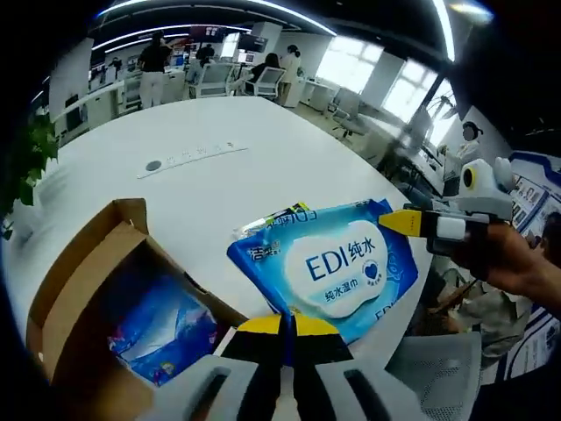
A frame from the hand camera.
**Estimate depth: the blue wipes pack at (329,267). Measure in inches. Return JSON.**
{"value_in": 5.3}

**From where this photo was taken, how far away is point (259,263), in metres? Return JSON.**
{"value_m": 0.119}

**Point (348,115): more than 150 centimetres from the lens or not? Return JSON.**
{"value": true}

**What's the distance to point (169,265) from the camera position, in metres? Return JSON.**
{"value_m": 0.145}

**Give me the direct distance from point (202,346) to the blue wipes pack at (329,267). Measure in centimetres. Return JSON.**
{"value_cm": 14.9}

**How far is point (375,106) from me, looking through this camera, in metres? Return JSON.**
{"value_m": 3.160}

